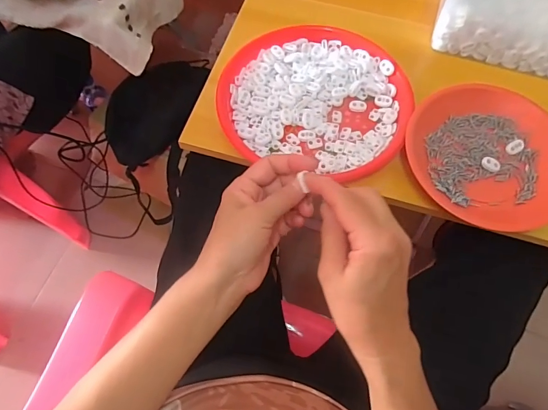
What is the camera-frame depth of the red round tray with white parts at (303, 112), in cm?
48.5
